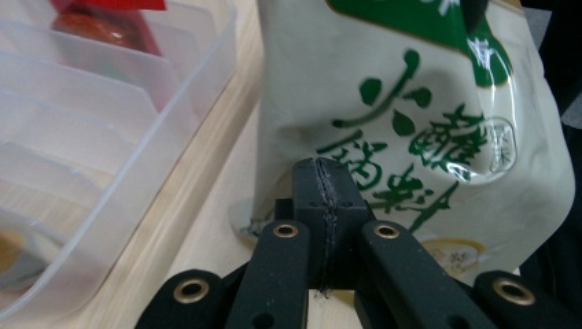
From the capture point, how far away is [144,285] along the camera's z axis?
16.3 centimetres

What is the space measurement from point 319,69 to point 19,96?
0.223 meters

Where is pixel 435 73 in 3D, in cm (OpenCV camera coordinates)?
(5.3, -3.3, 10.8)

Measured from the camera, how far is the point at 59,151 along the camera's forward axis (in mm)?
197

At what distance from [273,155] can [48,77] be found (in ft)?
0.567

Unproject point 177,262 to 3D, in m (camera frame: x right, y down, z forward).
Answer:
(-0.065, 0.056, 0.170)

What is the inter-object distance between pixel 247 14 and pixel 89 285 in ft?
0.871

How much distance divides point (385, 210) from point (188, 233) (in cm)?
12.2

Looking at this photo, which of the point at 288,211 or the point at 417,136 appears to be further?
the point at 417,136

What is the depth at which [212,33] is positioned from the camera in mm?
203

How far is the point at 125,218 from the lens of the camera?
15.8cm

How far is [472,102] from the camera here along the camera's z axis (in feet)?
0.358

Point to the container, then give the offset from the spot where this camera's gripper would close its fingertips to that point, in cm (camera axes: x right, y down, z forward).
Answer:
(83, 137), offset (-15.1, -2.6, 8.7)

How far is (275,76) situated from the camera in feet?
0.323

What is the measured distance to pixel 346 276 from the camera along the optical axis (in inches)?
3.16

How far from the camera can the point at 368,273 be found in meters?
0.071

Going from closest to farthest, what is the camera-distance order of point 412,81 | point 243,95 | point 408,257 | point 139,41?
1. point 408,257
2. point 412,81
3. point 139,41
4. point 243,95

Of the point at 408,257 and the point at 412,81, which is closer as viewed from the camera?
the point at 408,257

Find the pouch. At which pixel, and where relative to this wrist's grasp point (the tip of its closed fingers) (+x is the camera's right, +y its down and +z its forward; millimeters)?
[424,117], offset (42, -26, 2)
